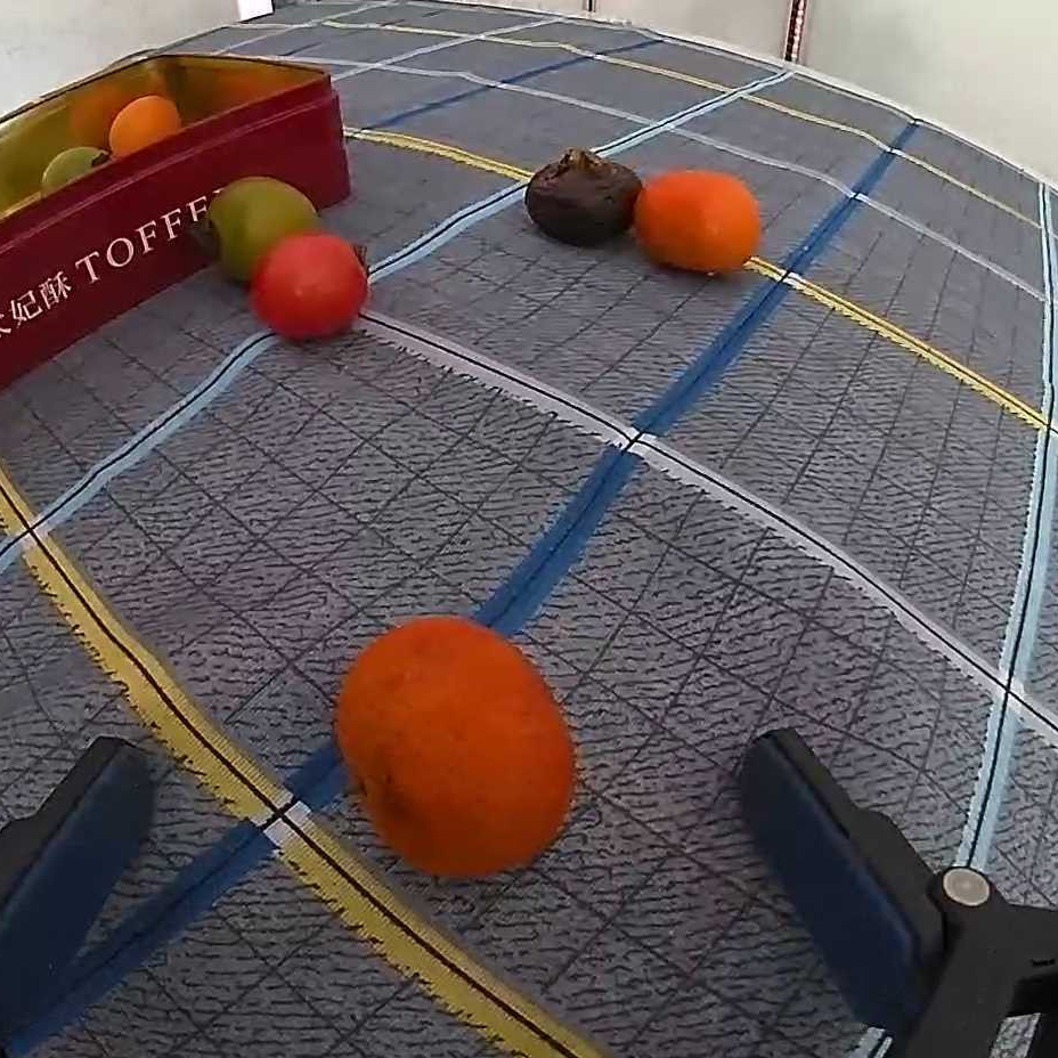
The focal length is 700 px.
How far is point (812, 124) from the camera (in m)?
0.311
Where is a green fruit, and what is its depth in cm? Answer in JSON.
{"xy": [255, 212], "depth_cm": 18.9}
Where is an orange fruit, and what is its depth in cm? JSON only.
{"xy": [452, 738], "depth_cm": 8.4}
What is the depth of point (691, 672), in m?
0.123
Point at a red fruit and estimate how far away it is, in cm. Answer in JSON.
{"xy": [307, 290], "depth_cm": 17.3}
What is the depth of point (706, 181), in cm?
18.6
